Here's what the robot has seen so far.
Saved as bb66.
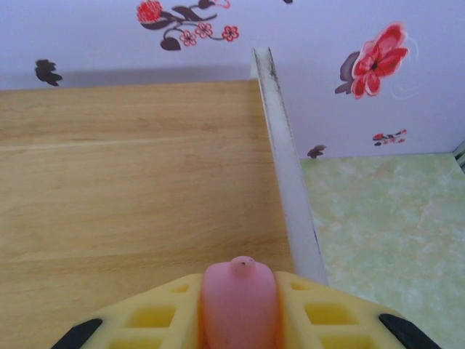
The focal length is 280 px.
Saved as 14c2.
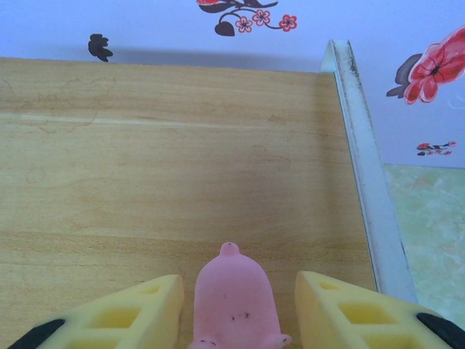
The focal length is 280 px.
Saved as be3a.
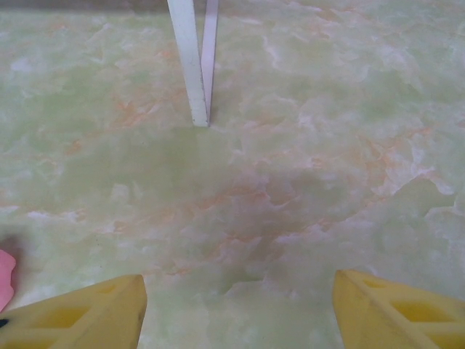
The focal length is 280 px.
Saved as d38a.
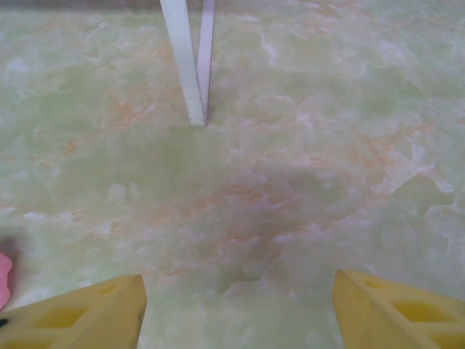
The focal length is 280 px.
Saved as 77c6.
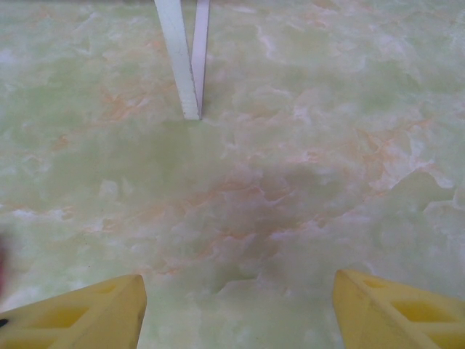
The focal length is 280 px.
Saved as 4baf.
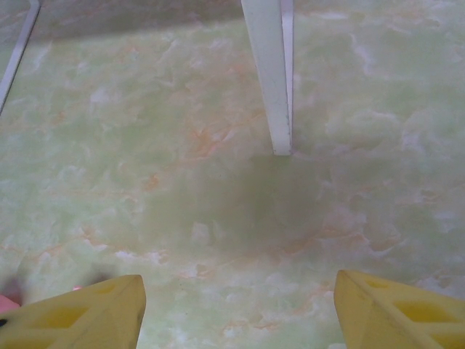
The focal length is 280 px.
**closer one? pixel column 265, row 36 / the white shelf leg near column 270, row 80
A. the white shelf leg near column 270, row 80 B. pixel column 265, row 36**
B.

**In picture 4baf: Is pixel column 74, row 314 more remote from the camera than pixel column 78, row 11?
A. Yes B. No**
B.

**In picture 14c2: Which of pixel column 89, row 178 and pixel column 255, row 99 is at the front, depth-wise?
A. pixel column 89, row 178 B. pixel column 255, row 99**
A.

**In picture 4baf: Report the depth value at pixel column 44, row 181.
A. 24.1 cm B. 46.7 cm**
A.

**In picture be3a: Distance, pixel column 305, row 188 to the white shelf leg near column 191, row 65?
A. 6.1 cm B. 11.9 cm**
B.

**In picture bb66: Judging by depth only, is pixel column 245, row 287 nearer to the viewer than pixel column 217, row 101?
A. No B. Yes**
B.

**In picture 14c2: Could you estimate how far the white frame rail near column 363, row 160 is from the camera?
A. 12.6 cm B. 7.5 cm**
A.

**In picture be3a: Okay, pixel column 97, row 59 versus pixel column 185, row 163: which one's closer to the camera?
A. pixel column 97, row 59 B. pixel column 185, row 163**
B.

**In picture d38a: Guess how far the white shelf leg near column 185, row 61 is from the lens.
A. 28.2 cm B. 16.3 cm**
B.

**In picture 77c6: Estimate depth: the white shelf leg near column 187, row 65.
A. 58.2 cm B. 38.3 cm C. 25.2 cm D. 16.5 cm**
D.

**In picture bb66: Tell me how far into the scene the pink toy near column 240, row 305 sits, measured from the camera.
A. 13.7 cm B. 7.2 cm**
B.

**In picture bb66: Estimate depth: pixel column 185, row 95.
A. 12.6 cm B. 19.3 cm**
B.

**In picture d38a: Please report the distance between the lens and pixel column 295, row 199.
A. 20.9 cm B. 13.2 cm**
A.

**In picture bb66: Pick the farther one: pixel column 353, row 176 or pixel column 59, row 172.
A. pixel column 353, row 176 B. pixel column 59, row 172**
A.

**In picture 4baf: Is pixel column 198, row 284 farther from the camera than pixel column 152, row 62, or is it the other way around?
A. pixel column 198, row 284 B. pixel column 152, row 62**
B.

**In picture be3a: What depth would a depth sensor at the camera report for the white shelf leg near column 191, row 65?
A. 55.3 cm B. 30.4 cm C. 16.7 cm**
C.

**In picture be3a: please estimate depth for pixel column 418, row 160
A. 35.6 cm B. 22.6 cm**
B.

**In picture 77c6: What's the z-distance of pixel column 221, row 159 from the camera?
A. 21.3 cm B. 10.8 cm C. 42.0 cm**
A.

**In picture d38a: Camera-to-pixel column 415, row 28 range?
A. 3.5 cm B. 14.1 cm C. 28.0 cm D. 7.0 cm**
C.

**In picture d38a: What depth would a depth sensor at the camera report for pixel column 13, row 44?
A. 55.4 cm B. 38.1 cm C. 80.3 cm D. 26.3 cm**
D.

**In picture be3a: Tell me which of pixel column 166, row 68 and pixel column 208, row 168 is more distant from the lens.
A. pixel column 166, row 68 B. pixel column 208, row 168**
A.

